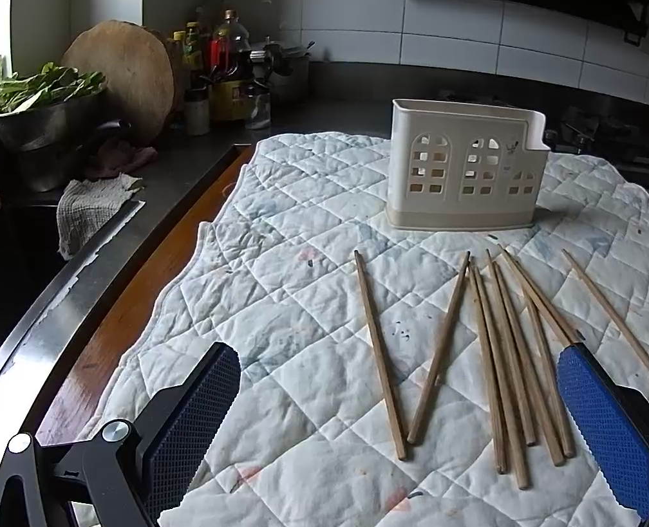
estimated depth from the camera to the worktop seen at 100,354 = 31 centimeters
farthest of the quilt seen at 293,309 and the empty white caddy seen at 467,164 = The empty white caddy
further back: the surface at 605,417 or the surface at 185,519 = The surface at 185,519
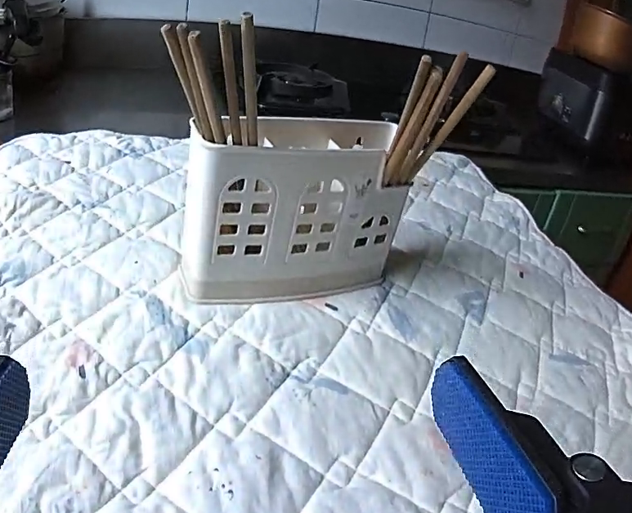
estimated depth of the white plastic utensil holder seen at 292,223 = 40 centimeters
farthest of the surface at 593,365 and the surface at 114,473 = The surface at 593,365
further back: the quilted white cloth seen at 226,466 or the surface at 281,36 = The surface at 281,36
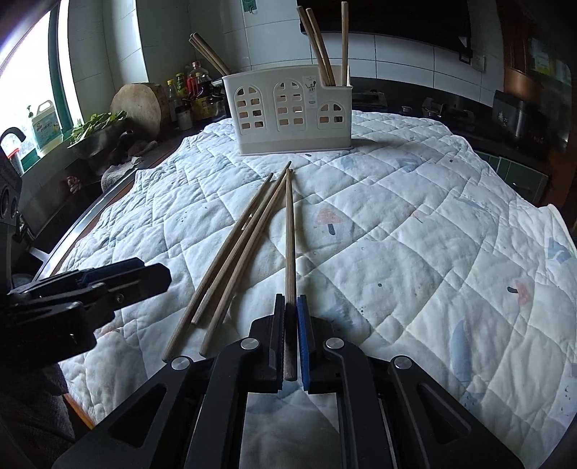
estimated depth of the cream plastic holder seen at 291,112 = 29 centimeters
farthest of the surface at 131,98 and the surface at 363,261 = The surface at 131,98
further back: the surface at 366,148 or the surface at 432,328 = The surface at 366,148
